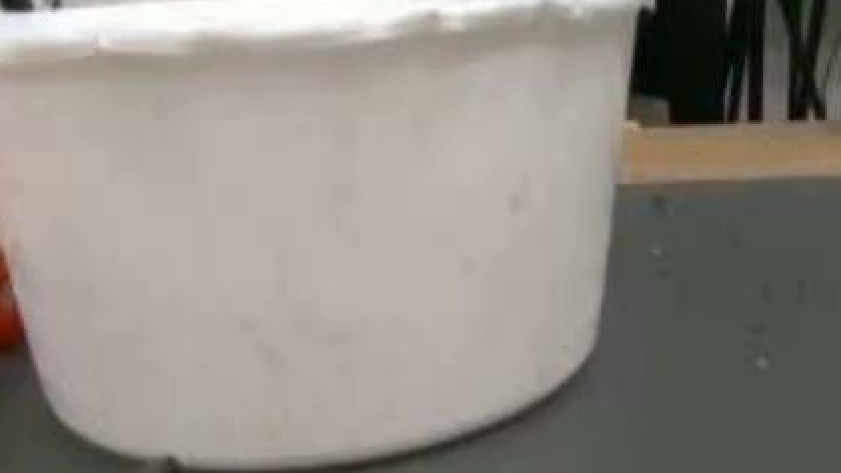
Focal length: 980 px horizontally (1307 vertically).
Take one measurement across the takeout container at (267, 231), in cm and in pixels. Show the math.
True span ≈ 17.1 cm
Edge pixels: (4, 246), (609, 212)
Apparent span = √((609 − 4)² + (246 − 212)²) = 606 px
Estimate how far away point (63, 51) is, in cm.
22.1
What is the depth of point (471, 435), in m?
0.280
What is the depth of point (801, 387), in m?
0.298
